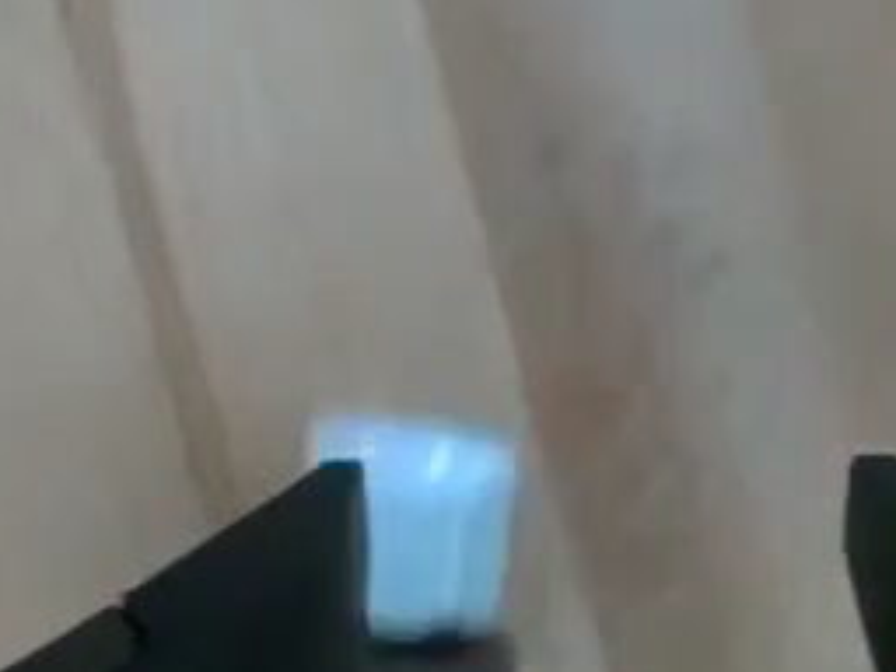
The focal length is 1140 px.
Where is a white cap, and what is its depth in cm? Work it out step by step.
Pixel: (411, 519)
Opposite edges: (411, 418), (411, 642)
Size in pixels = 642 - 418 = 224 px
Physical size ≈ 3.1 cm
Depth = focal length × physical size / size in pixels = 1140 × 3.1 / 224 = 15.8 cm
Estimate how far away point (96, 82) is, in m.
0.155
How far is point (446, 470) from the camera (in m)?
0.157
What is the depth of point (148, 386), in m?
0.156
